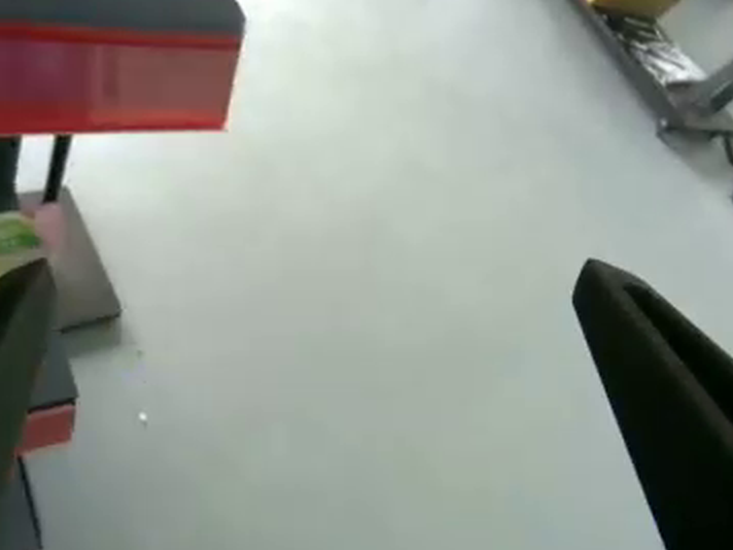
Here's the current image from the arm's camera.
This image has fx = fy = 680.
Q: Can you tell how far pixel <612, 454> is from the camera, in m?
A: 1.76
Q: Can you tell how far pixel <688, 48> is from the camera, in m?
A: 3.37
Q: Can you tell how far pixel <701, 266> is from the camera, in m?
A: 2.47
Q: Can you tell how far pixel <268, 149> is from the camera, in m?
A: 1.70
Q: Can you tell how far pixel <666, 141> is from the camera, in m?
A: 2.84
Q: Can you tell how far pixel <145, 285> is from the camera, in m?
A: 1.33
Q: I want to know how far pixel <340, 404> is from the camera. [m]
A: 1.43
